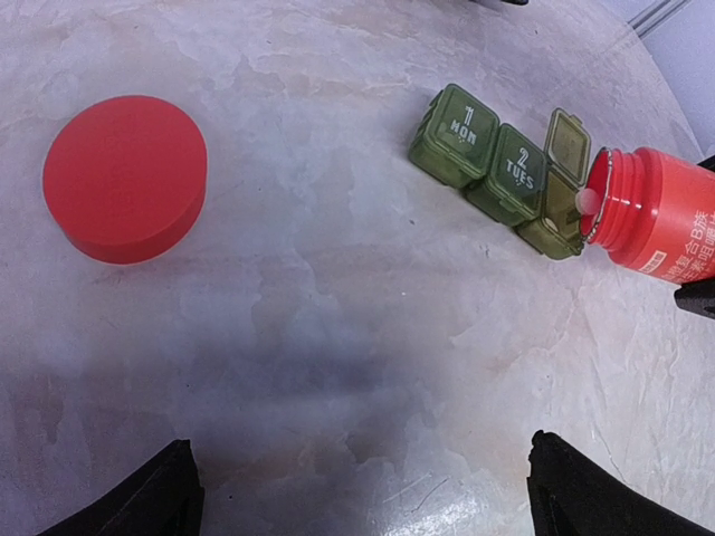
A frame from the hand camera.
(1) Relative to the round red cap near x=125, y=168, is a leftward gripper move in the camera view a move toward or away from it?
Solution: toward
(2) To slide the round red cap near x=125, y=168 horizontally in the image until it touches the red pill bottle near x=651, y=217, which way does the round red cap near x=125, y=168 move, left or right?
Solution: right
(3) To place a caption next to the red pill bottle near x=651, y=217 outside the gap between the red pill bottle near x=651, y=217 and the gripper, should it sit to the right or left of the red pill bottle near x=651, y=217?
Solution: right
